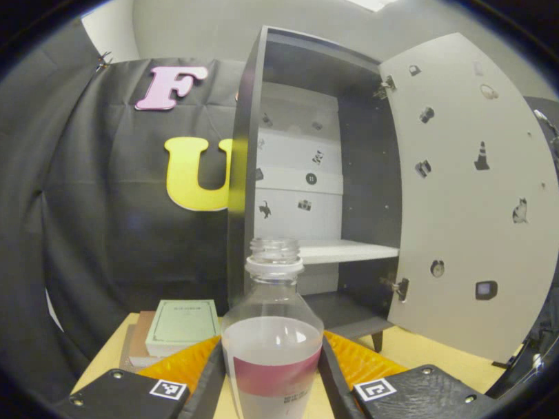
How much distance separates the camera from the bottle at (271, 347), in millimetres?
Estimated at 90 millimetres.
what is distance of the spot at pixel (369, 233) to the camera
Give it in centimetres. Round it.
Maybe 59 centimetres.
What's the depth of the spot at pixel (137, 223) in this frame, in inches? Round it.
It's about 26 inches away.
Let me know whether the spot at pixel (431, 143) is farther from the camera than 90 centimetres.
No.
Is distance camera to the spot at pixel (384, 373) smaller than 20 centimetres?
Yes.
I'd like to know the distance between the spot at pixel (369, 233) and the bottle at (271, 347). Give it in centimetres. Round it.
About 56 centimetres, straight-line.
